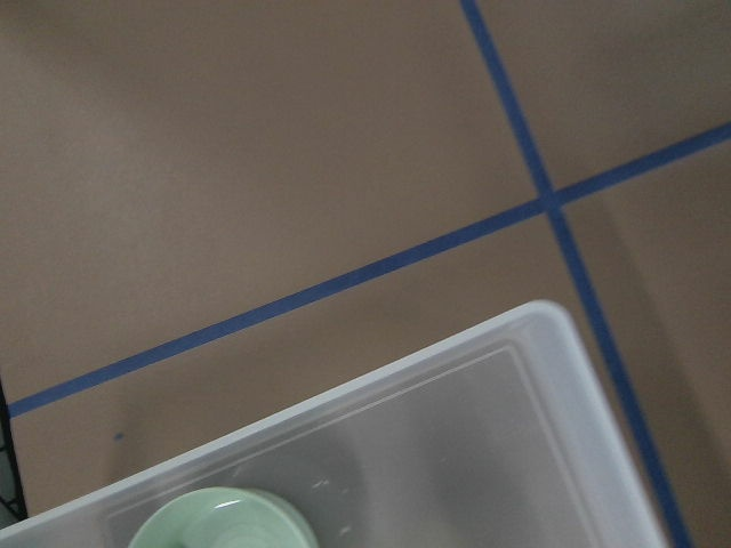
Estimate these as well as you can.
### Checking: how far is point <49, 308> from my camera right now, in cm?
Approximately 38.6 cm.

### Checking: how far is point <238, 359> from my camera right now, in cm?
Approximately 35.9 cm.

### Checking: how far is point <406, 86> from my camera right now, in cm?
Approximately 36.6 cm.

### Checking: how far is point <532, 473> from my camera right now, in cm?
Approximately 31.9 cm.

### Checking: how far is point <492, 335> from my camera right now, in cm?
Approximately 33.3 cm.

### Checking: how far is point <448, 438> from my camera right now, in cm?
Approximately 33.0 cm.

